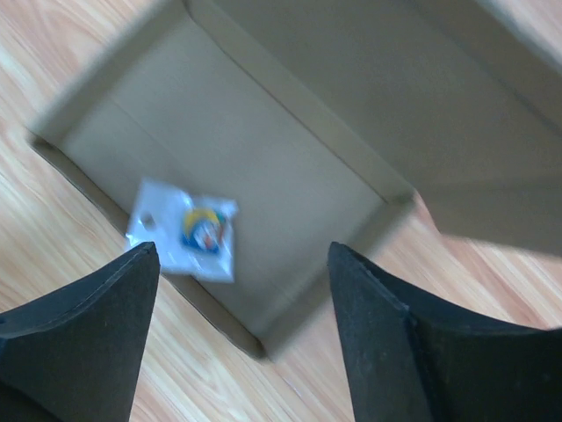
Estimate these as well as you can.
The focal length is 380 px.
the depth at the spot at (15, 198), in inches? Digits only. 9.2
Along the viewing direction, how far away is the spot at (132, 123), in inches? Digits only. 9.7
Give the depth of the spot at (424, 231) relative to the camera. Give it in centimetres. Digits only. 26.8
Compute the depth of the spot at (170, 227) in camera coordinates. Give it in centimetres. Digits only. 23.1
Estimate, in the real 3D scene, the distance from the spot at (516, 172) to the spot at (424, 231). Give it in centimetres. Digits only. 13.4
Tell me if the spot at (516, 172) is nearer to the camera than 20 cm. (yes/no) yes
